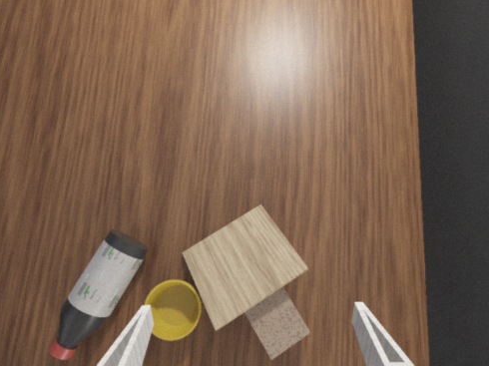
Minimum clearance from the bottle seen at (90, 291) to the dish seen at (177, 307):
3.3 centimeters
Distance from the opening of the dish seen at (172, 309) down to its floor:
2.9 centimeters
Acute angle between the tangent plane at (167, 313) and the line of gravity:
90°
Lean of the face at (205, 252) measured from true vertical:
57°
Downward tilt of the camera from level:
80°
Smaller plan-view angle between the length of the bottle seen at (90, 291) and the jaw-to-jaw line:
61°
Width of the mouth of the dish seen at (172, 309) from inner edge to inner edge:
7.2 centimeters
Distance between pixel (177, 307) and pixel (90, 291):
12.1 centimeters
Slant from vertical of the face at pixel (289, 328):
90°
